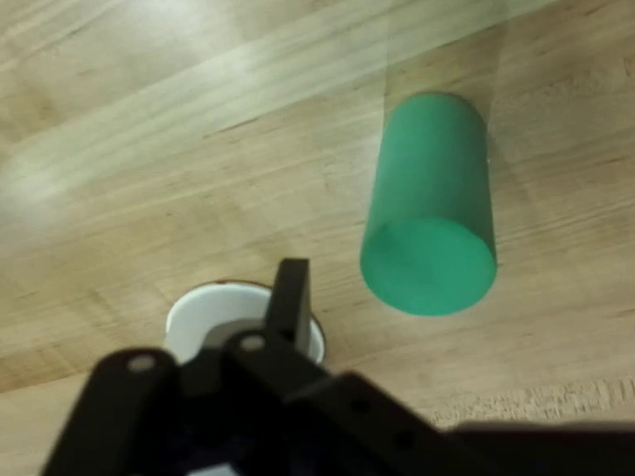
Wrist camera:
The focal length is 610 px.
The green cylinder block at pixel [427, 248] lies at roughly 15.9 centimetres from the camera.
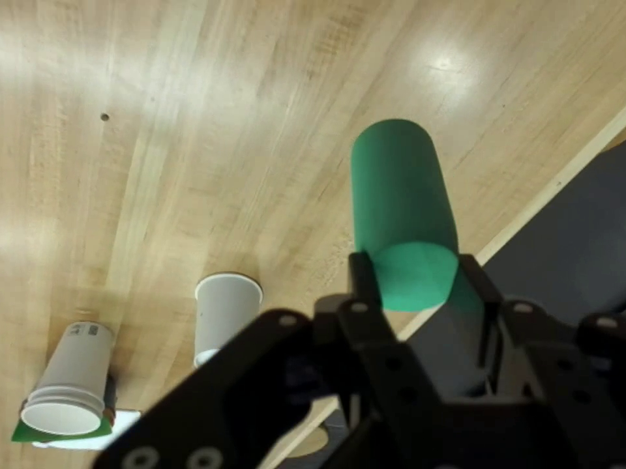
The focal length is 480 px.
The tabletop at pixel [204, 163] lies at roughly 43.7 centimetres from the camera.
